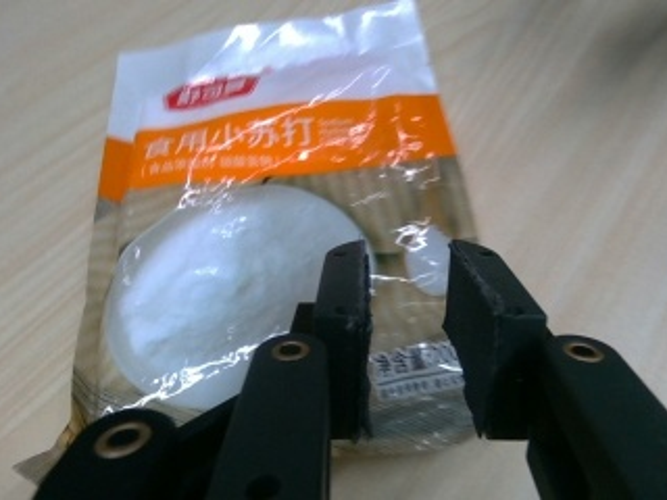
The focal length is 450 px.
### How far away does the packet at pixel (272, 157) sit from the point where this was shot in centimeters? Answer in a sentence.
The camera depth at the packet at pixel (272, 157) is 18.8 centimeters.

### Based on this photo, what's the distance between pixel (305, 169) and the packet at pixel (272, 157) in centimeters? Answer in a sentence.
The distance from pixel (305, 169) to the packet at pixel (272, 157) is 1.6 centimeters.

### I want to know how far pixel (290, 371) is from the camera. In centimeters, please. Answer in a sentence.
The distance from the camera to pixel (290, 371) is 6.5 centimeters.

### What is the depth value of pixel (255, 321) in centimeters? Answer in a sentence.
Pixel (255, 321) sits 15.0 centimeters from the camera.

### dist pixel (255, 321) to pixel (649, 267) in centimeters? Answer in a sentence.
Going straight from pixel (255, 321) to pixel (649, 267) covers 14.8 centimeters.

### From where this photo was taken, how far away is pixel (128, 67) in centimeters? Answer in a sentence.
The z-distance from the camera to pixel (128, 67) is 24.6 centimeters.

